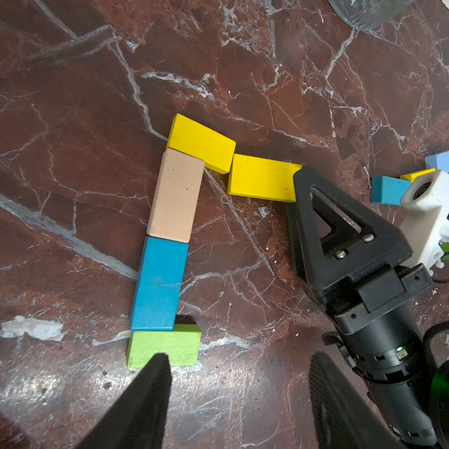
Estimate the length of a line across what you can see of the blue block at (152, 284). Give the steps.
Physical size ≈ 3.0 cm
Endpoints: (137, 282), (180, 290)
Size in pixels = sqrt((180 - 137)^2 + (290 - 282)^2) = 44 px
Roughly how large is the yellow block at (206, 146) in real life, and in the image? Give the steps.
Physical size ≈ 5.0 cm
Endpoints: (171, 129), (232, 159)
Size in pixels = sqrt((232 - 171)^2 + (159 - 129)^2) = 68 px
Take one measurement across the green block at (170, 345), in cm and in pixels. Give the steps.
Physical size ≈ 5.1 cm
Endpoints: (128, 347), (200, 344)
Size in pixels = sqrt((200 - 128)^2 + (347 - 344)^2) = 72 px
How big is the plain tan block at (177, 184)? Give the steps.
Physical size ≈ 5.9 cm
Endpoints: (167, 239), (184, 153)
Size in pixels = sqrt((184 - 167)^2 + (239 - 153)^2) = 88 px
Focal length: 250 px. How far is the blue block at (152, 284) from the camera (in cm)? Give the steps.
Distance = focal length * physical size / size in pixels = 250 * 3.0 / 44 = 17.0 cm
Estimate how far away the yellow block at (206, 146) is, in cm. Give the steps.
Distance = focal length * physical size / size in pixels = 250 * 5.0 / 68 = 18.4 cm
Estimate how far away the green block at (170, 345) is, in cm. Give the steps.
Distance = focal length * physical size / size in pixels = 250 * 5.1 / 72 = 17.7 cm
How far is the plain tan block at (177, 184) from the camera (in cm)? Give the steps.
Distance = focal length * physical size / size in pixels = 250 * 5.9 / 88 = 16.8 cm
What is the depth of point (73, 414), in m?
0.17
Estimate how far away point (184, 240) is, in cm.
18.6
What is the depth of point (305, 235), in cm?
17.6
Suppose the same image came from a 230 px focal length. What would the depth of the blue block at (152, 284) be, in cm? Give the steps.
Distance = focal length * physical size / size in pixels = 230 * 3.0 / 44 = 15.7 cm
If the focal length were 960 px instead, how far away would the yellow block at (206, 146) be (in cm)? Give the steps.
Distance = focal length * physical size / size in pixels = 960 * 5.0 / 68 = 70.6 cm
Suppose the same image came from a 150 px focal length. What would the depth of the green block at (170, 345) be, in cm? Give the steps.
Distance = focal length * physical size / size in pixels = 150 * 5.1 / 72 = 10.6 cm
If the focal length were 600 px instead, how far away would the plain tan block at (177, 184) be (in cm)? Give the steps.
Distance = focal length * physical size / size in pixels = 600 * 5.9 / 88 = 40.2 cm
